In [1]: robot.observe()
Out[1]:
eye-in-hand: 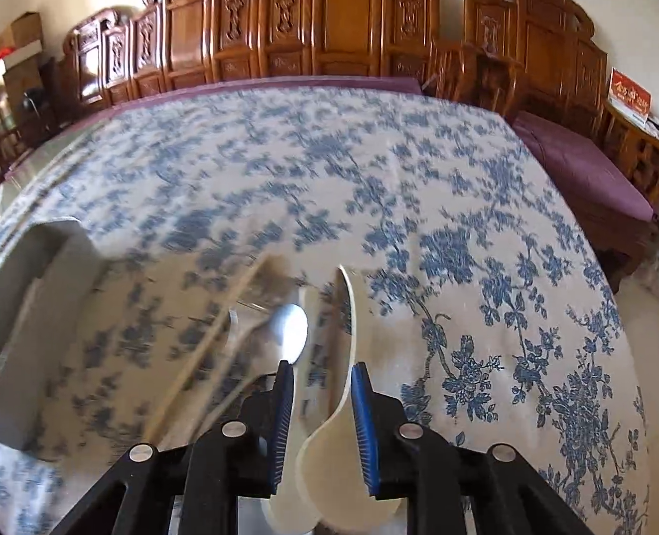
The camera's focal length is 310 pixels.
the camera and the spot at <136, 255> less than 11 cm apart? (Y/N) N
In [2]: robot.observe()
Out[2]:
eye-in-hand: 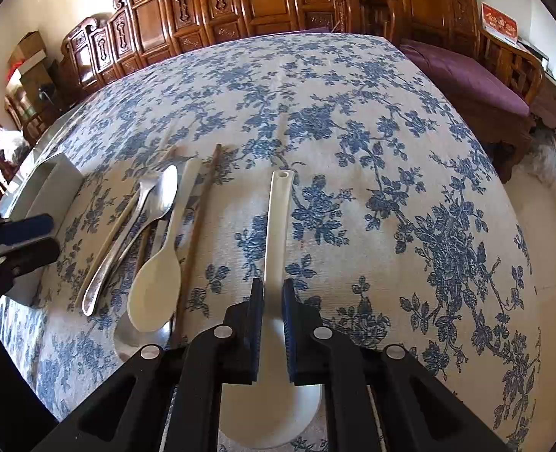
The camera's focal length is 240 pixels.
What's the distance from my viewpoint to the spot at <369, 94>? About 24.1 cm
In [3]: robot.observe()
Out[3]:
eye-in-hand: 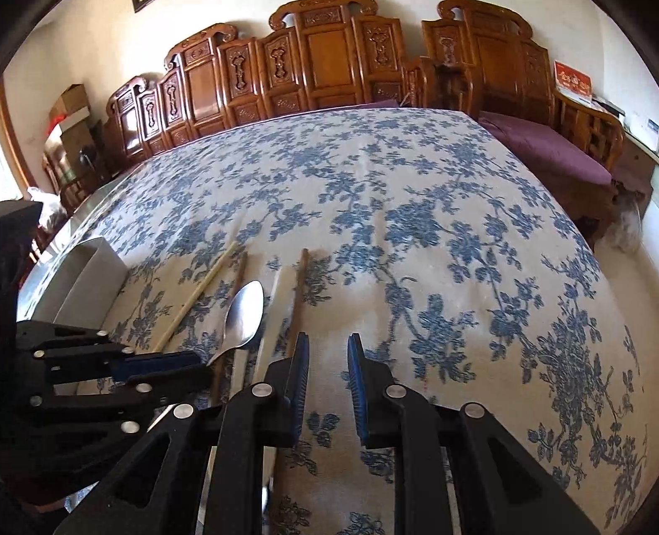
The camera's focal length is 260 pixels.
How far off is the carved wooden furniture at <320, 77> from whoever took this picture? About 96.6 cm
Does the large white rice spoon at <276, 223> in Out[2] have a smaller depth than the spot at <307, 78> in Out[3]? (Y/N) Y
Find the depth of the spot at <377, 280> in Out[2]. About 12.9 cm
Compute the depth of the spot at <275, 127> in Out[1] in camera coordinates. About 41.8 cm
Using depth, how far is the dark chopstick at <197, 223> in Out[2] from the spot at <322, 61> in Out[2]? About 33.9 cm
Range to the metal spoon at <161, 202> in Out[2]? About 17.2 cm
